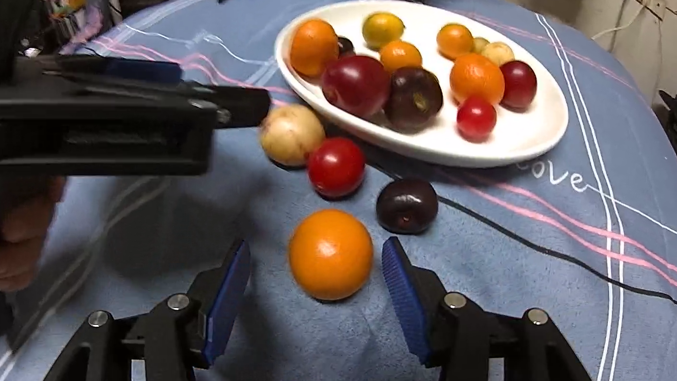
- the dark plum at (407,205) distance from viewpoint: 13.8 centimetres
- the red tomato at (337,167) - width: 3.3 centimetres
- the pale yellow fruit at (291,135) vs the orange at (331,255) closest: the orange
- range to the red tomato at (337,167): 15.2 centimetres
